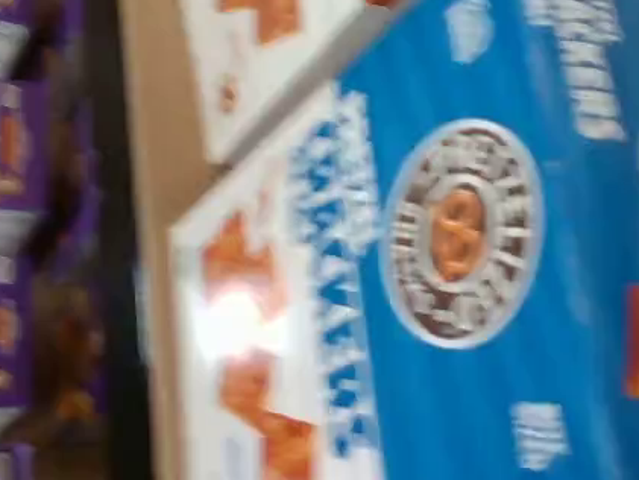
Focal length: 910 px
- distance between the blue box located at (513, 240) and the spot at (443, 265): 1.0 inches
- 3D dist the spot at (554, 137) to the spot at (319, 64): 6.0 inches
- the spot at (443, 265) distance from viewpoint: 9.1 inches
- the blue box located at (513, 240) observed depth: 8.2 inches
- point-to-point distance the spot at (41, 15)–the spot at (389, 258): 35.6 inches
